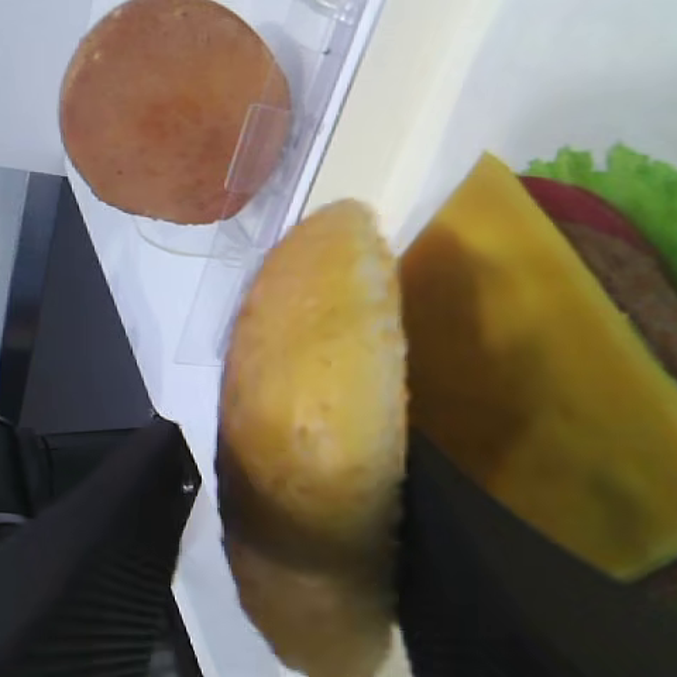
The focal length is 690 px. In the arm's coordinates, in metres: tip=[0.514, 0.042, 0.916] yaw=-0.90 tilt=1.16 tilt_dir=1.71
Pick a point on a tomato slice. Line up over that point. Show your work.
Tomato slice: at (576, 205)
Going straight down, the gripper lands at: (287, 458)
Offset right in the picture ≈ 0.014 m
Offset up in the picture ≈ 0.050 m
Picture right, in the arm's axes = (cos(yaw), sin(yaw)) = (cos(-0.90), sin(-0.90)) = (0.622, -0.783)
Picture up, in the arm's axes = (-sin(yaw), cos(yaw)) = (0.783, 0.622)
Move = offset right × picture right + offset up × picture up = 0.014 × (0.622, -0.783) + 0.050 × (0.783, 0.622) = (0.048, 0.020) m
Goal = tip + move = (0.514, 0.042) + (0.048, 0.020) = (0.562, 0.062) m
Distance to move = √(0.048² + 0.020²) = 0.052 m
Lined up before the move (within 0.02 m)? 0.052 ≥ 0.02, so no
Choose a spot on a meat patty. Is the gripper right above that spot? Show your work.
Meat patty: at (660, 318)
Going straight down, the gripper lands at: (287, 458)
Offset right in the picture ≈ 0.033 m
Offset up in the picture ≈ 0.024 m
Picture right, in the arm's axes = (cos(yaw), sin(yaw)) = (cos(-0.90), sin(-0.90)) = (0.622, -0.783)
Picture up, in the arm's axes = (-sin(yaw), cos(yaw)) = (0.783, 0.622)
Move = offset right × picture right + offset up × picture up = 0.033 × (0.622, -0.783) + 0.024 × (0.783, 0.622) = (0.039, -0.011) m
Goal = tip + move = (0.514, 0.042) + (0.039, -0.011) = (0.553, 0.031) m
Distance to move = √(0.039² + (-0.011)²) = 0.041 m
Lined up (within 0.02 m)? 0.041 ≥ 0.02, so no
